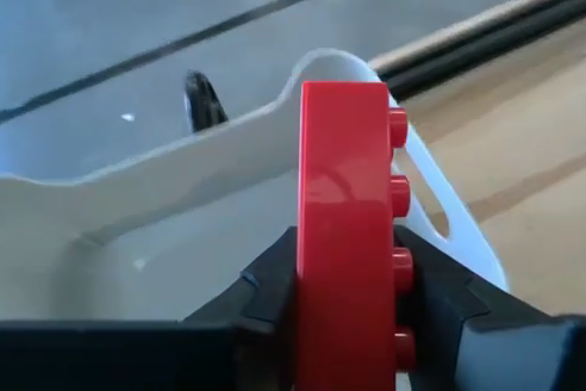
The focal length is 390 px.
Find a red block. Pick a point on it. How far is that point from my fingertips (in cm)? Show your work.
Where the fingertips would meet: at (349, 247), depth ≈ 11.0 cm
Red block: at (341, 177), depth ≈ 8.2 cm
Forward = object depth - fingertip depth = 8.2 - 11.0 = -2.8 cm
Right of the fingertips ≈ -0.4 cm
Down from the fingertips ≈ -2.0 cm
Total distance = √(forward² + right² + down²) = √((-2.8)² + (-0.4)² + (-2.0)²) = 3.5 cm
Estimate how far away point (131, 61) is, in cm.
134.1
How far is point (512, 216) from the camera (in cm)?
21.4
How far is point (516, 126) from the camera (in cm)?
24.3
